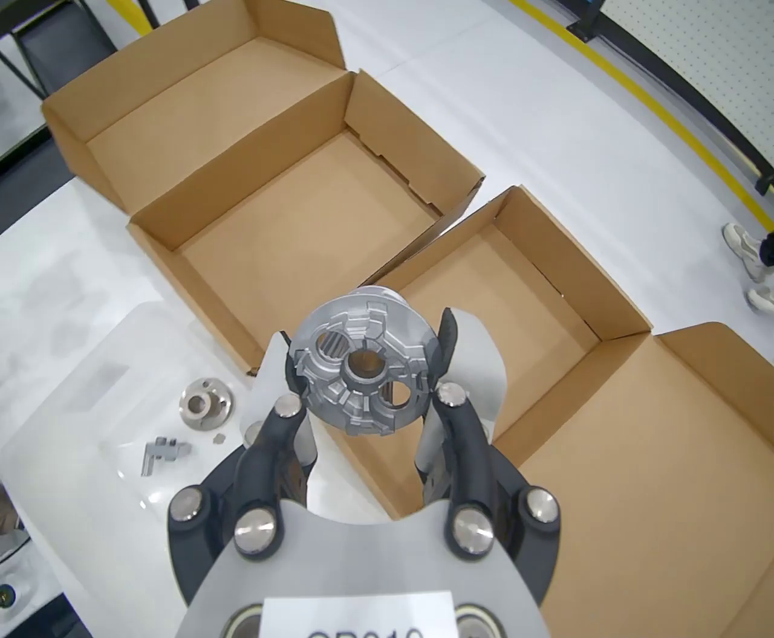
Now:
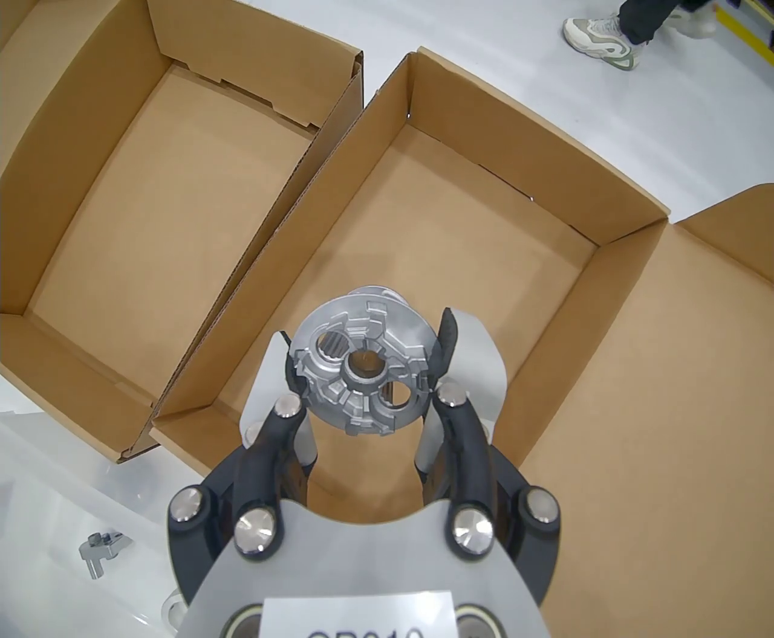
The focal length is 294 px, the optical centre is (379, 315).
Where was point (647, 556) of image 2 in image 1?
[602, 558]
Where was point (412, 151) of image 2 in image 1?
[490, 240]
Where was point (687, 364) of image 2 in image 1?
[648, 429]
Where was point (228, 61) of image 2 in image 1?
[392, 147]
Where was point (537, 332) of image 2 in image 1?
[547, 388]
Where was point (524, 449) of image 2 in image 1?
[528, 457]
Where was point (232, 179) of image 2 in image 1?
[365, 218]
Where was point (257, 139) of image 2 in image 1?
[390, 199]
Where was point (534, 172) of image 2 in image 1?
[569, 278]
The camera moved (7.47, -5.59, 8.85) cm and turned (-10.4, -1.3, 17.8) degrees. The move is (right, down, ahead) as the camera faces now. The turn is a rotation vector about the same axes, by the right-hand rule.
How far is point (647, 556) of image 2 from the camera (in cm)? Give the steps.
Same point in image 1: (602, 558)
Lens distortion: too large to triangulate
Estimated depth: about 16.3 cm
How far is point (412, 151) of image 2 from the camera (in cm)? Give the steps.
Same point in image 1: (490, 240)
Lens distortion: small
With the camera's turn undone = (490, 240) rotated by (10.4, 1.3, -17.8) degrees = (467, 144)
Parallax in x = 467 - 412 = 55 px
Pixels from centre = 467 - 379 = 88 px
Depth = (focal length * move right - pixels from centre * move ahead) / parallax = (294 * 7.47 - 88 * 8.85) / 55 = (2196.18 - 778.8) / 55 = 1417.38 / 55 = 25.8 cm
